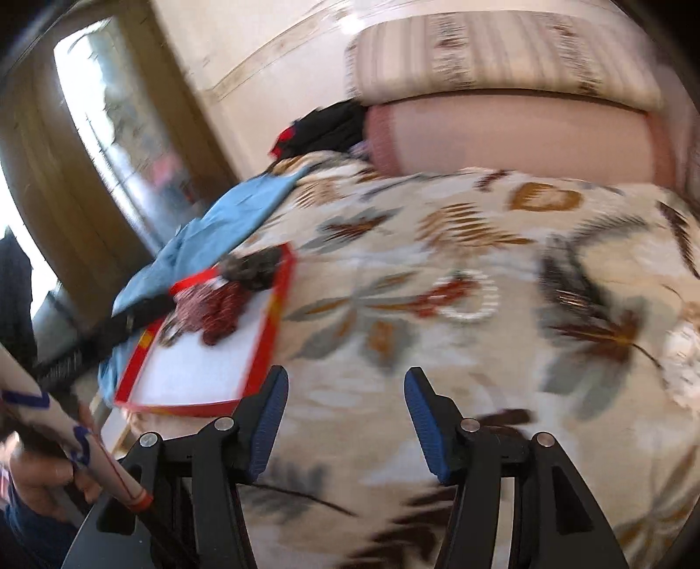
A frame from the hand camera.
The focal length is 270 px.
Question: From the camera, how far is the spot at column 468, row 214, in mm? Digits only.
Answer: 350

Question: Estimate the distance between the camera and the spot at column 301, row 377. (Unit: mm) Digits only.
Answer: 245

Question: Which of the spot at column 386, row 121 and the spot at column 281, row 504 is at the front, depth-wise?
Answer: spot at column 281, row 504

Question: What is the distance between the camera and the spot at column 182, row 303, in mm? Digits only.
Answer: 355

